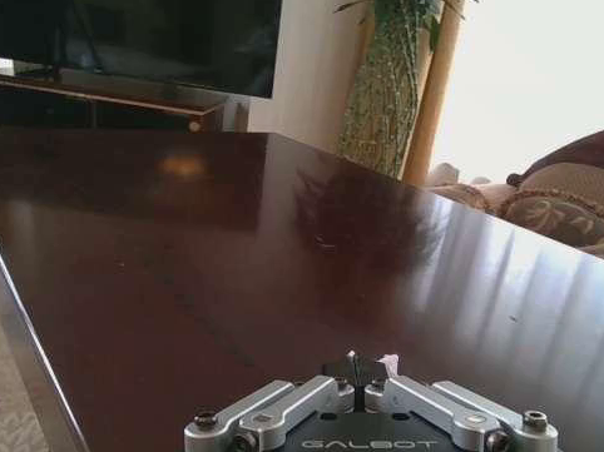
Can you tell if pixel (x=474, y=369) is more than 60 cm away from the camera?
no
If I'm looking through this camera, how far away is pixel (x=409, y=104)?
204.3 cm.
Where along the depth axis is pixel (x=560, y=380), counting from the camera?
It's 24.7 cm away.
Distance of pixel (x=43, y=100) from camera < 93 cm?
no
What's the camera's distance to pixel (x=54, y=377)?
Depth: 20.5 cm.
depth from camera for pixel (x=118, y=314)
It's about 25.5 cm away.
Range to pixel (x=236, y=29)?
Close to 222.8 cm.
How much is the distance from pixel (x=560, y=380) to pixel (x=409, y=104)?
approx 191.3 cm
